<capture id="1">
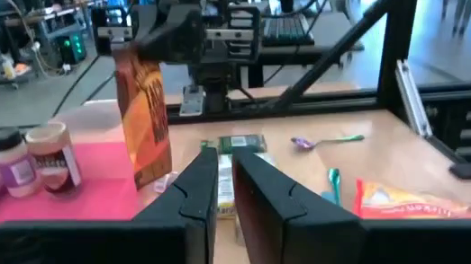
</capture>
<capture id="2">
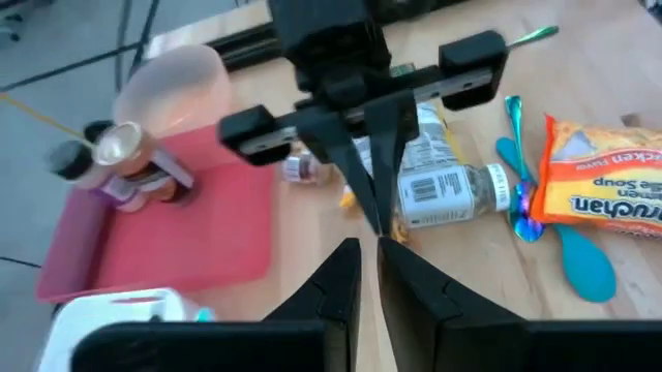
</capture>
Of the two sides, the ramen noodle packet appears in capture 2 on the right.
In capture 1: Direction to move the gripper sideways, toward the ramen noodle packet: right.
